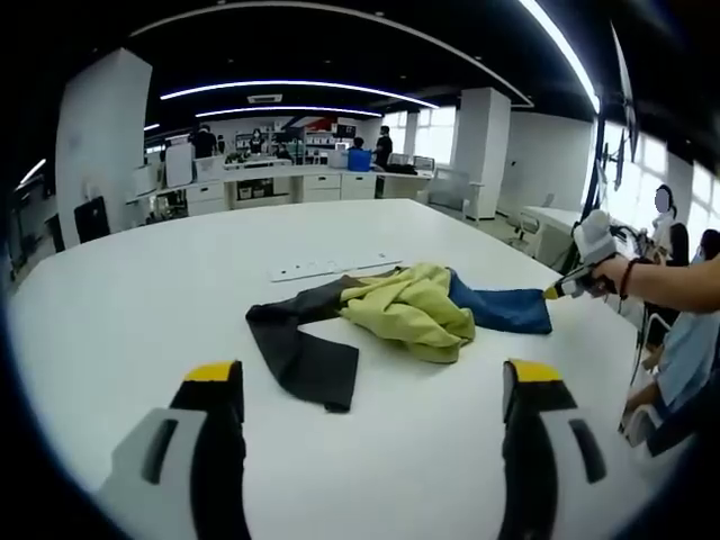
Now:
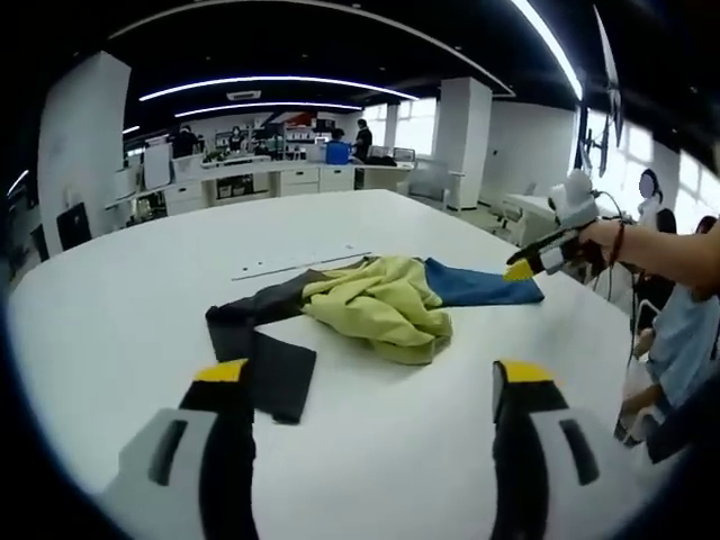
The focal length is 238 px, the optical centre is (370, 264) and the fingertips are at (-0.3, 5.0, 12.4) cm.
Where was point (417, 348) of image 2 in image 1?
[446, 348]
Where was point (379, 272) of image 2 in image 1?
[409, 278]
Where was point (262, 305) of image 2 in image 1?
[303, 306]
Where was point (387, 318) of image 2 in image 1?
[422, 323]
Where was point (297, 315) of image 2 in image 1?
[335, 317]
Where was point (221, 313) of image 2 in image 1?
[263, 312]
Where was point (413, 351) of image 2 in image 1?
[442, 351]
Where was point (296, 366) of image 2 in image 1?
[341, 361]
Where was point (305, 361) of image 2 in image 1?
[349, 357]
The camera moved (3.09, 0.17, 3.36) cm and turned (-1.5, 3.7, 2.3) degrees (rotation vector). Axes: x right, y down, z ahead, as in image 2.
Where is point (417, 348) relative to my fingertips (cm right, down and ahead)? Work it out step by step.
In image 1: (446, 348)
Lens distortion: too large to triangulate
Estimated depth ≈ 25.5 cm
Right of the camera ≈ 5.4 cm
Down from the camera ≈ 9.5 cm
Offset = (right, down, depth) - fingertips = (5.4, 9.5, 25.5) - (-0.3, 5.0, 12.4) = (5.7, 4.5, 13.1) cm
Between the fingers? no
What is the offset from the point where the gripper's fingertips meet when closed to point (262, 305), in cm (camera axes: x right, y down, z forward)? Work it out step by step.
In image 1: (303, 306)
Lens distortion: too large to triangulate
Estimated depth ≈ 29.6 cm
Right of the camera ≈ -14.7 cm
Down from the camera ≈ 5.6 cm
Offset = (right, down, depth) - fingertips = (-14.7, 5.6, 29.6) - (-0.3, 5.0, 12.4) = (-14.4, 0.6, 17.2) cm
Between the fingers? no
